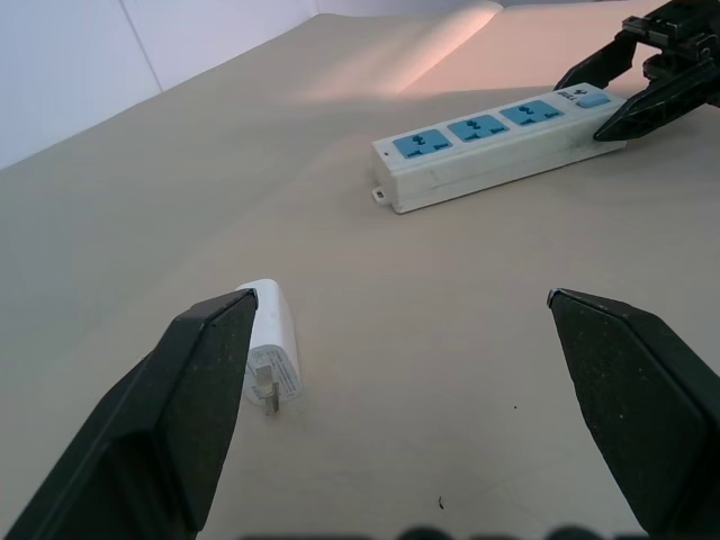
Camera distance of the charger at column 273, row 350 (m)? 0.199 m or so.
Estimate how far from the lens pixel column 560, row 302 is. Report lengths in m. The depth is 0.099 m.
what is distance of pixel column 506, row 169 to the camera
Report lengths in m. Close to 0.311 m.
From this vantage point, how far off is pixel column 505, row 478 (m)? About 0.163 m.
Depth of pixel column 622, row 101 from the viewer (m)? The camera is 0.302 m from pixel column 622, row 101.
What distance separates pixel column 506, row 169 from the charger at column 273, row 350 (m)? Straight line: 0.210 m.
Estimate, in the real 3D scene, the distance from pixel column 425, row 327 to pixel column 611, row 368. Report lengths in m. About 0.156 m, straight-line.
